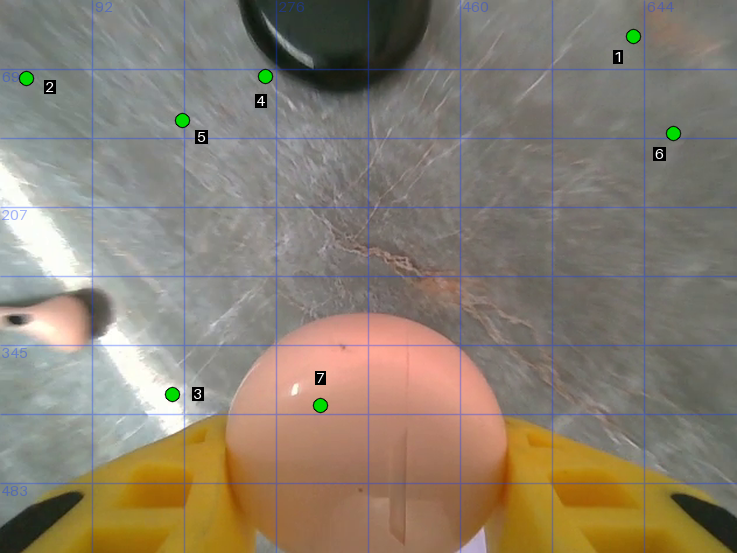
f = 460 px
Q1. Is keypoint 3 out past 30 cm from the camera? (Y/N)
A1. N.

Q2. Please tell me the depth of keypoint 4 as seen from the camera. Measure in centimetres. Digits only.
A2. 12.9

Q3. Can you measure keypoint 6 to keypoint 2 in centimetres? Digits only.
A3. 18.9

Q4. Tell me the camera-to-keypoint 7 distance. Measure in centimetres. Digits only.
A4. 7.2

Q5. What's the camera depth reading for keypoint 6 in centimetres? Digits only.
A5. 13.7

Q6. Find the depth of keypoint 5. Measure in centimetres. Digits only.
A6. 13.0

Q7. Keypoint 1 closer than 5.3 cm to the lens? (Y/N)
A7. N.

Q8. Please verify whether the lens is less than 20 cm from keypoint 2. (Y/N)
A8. Y.

